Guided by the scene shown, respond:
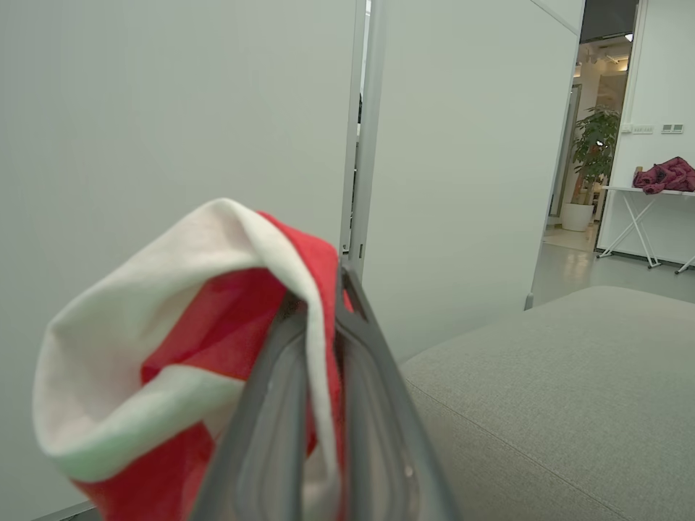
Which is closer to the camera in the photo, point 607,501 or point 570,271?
point 607,501

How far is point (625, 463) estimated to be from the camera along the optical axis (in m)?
0.44

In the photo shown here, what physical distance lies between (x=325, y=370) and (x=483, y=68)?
45.24 inches

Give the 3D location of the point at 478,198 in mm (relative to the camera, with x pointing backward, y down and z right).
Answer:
(-1136, -195, 410)

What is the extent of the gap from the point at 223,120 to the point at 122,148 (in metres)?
0.17

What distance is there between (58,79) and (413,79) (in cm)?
71.2

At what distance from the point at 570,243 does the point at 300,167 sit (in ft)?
15.20

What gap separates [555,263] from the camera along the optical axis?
347.9cm

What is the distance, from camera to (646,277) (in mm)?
3179

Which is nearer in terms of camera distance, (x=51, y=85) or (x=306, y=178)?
(x=51, y=85)

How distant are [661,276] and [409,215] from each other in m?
3.47

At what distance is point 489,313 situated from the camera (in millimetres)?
1357

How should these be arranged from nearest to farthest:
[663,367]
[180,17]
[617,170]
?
[180,17] → [663,367] → [617,170]

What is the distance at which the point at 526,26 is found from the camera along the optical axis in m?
1.08

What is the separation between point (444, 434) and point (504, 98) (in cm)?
99.0

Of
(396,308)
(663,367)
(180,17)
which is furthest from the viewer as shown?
(396,308)

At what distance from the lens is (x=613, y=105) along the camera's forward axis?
415.5cm

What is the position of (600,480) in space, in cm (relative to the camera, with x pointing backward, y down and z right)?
(-42.6, 25.5, 29.2)

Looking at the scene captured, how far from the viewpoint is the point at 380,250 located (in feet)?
2.98

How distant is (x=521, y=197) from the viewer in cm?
131.0

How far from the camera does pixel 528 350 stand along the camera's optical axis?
679 millimetres

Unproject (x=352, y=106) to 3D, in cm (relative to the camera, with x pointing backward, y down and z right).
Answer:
(-74.1, -32.7, 1.1)

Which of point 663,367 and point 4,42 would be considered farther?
point 663,367
